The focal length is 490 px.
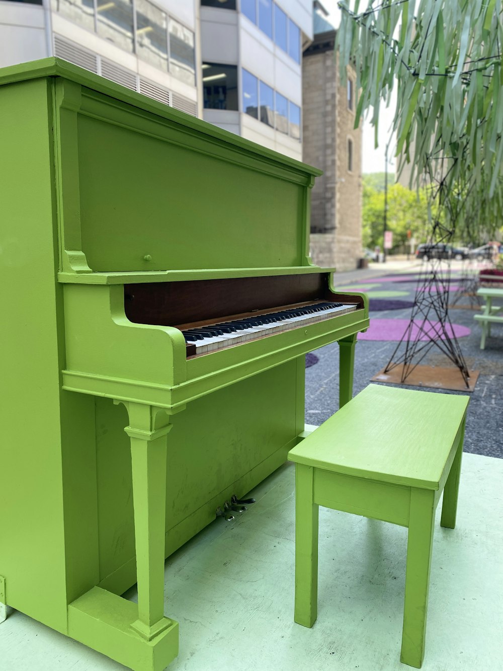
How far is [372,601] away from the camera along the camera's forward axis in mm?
1936

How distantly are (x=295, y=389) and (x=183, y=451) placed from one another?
1217 millimetres

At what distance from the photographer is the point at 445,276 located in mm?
21828

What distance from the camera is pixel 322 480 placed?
1709 millimetres

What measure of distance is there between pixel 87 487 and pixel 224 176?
4.80 ft

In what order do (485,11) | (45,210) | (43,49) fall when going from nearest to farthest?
(45,210) → (485,11) → (43,49)

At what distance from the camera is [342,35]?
3.60 m

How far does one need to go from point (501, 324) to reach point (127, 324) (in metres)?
9.45

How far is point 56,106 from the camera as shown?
57.0 inches

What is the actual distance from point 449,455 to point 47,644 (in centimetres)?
157

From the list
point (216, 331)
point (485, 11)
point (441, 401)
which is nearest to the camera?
point (216, 331)

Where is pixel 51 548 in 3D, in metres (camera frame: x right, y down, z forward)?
(-0.67, 0.72, 1.66)

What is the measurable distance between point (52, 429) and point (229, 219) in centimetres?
128

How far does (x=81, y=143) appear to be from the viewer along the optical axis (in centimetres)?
157

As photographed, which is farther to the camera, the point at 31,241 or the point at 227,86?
the point at 227,86

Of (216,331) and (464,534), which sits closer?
(216,331)

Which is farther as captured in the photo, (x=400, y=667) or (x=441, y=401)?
(x=441, y=401)

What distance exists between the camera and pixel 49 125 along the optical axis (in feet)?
4.78

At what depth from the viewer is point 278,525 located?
247 cm

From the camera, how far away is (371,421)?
6.88 ft

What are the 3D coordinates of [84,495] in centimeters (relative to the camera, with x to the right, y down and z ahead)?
(-57, 54, 169)

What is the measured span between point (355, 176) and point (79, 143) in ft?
86.8

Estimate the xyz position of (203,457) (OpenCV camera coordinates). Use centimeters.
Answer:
(-22, 57, 232)
